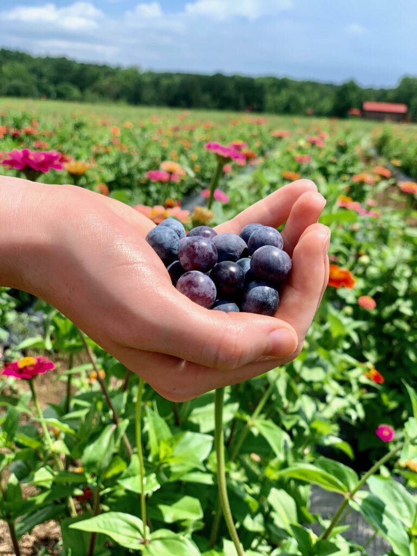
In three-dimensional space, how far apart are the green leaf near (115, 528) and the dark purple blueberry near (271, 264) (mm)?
About 161 mm.
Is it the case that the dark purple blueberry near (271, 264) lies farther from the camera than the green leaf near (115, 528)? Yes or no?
No.
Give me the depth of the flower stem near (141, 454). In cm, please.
About 32.3 cm.
